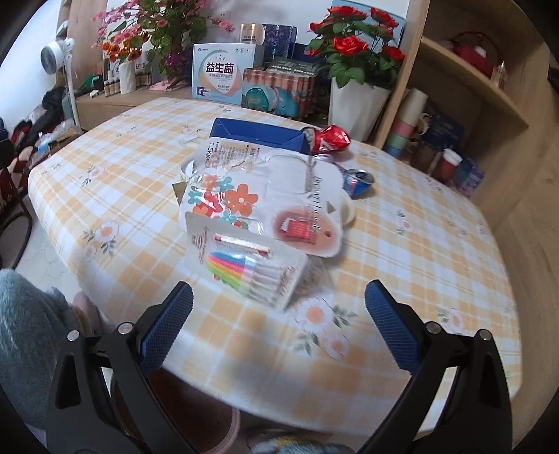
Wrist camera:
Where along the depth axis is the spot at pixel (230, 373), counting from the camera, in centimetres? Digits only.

14.7

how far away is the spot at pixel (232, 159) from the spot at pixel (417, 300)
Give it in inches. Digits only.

11.0

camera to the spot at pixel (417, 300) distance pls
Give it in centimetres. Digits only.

22.0

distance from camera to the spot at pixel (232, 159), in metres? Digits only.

0.218

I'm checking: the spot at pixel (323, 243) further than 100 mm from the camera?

Yes

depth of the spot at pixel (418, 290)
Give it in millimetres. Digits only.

231

